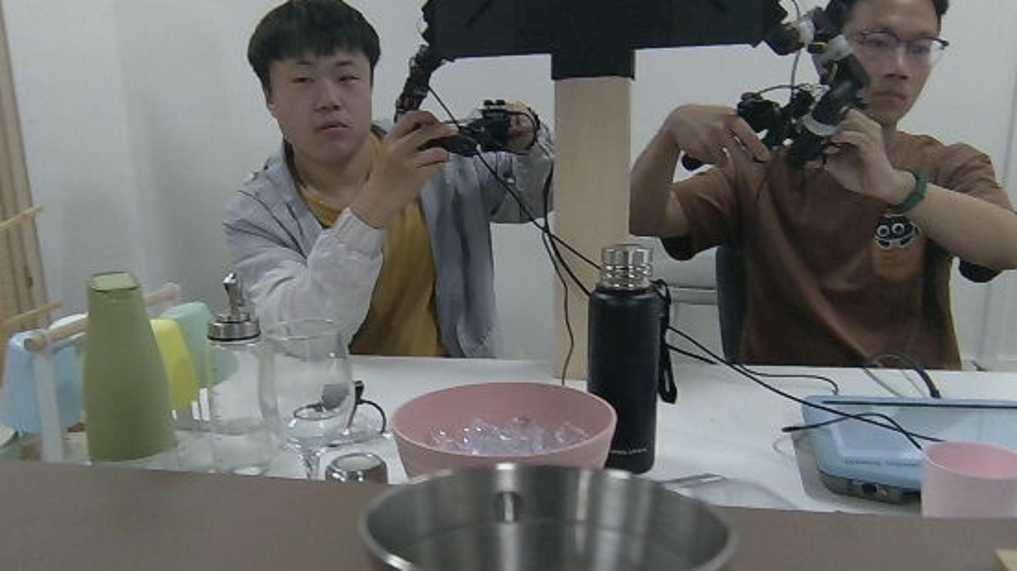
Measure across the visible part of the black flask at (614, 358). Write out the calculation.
Real size ≈ 6.9 cm
Edge pixels: (588, 358), (659, 358)
Apparent size = 659 - 588 = 71 px
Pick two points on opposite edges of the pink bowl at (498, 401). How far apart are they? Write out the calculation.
Real size ≈ 19.3 cm
Edge pixels: (392, 432), (614, 421)
Apparent size = sqrt((614 - 392)^2 + (432 - 421)^2) = 222 px
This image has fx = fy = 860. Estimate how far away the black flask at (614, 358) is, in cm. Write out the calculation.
Depth = focal length * real size / apparent size = 860 * 6.9 / 71 = 83.6 cm
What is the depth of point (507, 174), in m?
1.33
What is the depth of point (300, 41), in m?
1.18
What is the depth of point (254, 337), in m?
0.85
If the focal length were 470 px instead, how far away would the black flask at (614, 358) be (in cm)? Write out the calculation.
Depth = focal length * real size / apparent size = 470 * 6.9 / 71 = 45.7 cm
